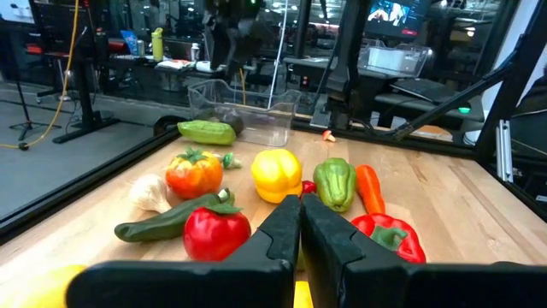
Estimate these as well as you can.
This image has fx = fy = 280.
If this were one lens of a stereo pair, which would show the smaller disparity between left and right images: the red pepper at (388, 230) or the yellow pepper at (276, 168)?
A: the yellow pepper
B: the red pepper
A

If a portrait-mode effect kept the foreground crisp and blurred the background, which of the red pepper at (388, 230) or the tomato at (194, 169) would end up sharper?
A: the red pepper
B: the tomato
A

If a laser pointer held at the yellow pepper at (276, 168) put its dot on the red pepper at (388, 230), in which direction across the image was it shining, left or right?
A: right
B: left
A

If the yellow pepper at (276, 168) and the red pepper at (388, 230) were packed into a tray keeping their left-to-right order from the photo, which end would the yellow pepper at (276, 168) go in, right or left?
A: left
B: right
A

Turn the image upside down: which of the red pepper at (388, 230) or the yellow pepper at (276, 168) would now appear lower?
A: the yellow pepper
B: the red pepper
A

